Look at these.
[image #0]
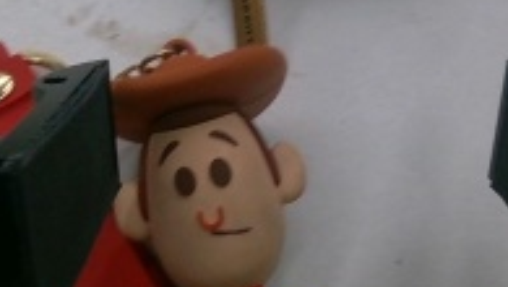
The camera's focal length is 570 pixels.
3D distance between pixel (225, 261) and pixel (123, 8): 8.1 cm
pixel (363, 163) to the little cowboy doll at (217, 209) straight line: 4.6 cm
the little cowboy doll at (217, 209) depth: 9.8 cm
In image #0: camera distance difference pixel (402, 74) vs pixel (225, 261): 4.5 cm
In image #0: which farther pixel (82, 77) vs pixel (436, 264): Pixel (436, 264)
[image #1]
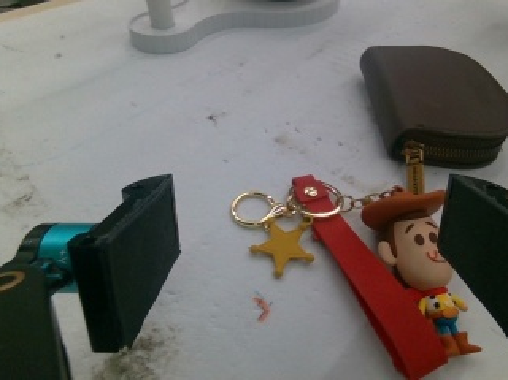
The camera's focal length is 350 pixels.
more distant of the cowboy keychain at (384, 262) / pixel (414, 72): Pixel (414, 72)
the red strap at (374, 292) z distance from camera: 14.1 cm
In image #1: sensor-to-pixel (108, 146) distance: 21.7 cm
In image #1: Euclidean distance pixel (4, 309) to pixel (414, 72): 25.2 cm
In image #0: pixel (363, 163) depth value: 13.0 cm
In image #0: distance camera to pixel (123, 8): 14.8 cm
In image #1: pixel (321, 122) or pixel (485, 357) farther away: Pixel (321, 122)
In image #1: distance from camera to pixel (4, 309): 5.7 cm
